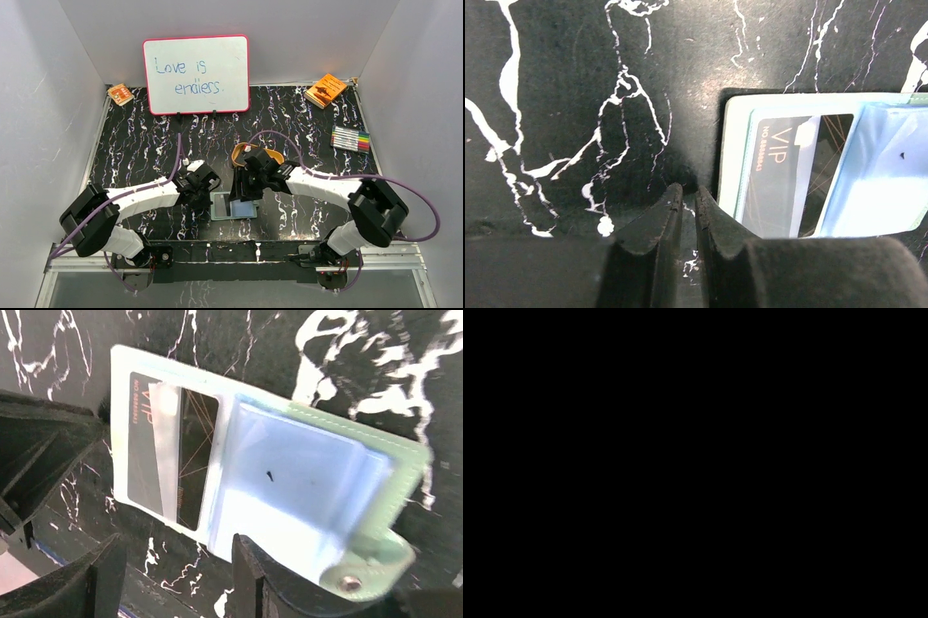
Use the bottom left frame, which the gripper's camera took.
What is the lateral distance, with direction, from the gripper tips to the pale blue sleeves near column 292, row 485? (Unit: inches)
2.1 in to the right
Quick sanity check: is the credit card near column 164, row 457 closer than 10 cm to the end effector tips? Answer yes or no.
yes
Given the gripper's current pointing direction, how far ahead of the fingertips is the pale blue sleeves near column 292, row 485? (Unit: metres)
approx. 0.027 m
